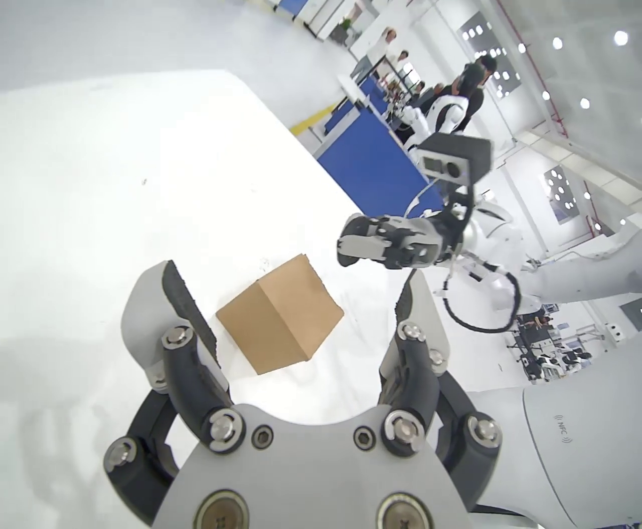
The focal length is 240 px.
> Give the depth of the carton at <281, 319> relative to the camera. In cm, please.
20.5 cm
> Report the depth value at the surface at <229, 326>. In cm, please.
24.1 cm
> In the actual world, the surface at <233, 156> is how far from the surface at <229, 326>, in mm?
291 mm
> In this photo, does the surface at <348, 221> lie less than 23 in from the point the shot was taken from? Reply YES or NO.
YES
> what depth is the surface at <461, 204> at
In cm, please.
27.7 cm
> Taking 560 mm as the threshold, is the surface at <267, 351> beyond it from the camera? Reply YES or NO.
NO
